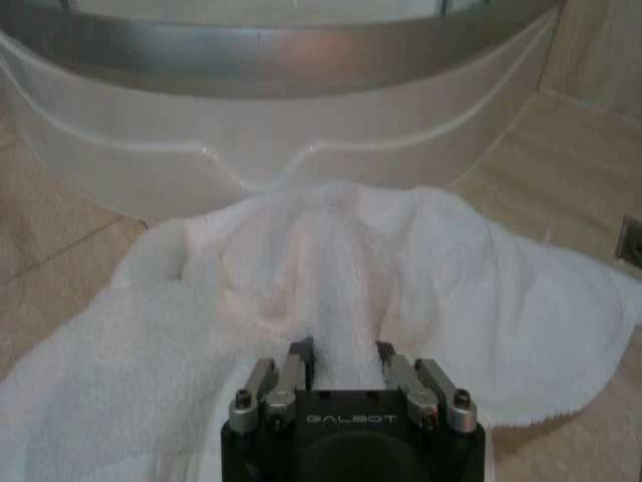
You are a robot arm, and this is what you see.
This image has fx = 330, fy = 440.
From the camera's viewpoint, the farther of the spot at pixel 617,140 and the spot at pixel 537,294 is the spot at pixel 617,140.
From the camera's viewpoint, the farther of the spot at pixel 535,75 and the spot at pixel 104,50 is the spot at pixel 535,75.
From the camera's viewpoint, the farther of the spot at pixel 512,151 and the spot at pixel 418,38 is the spot at pixel 512,151.
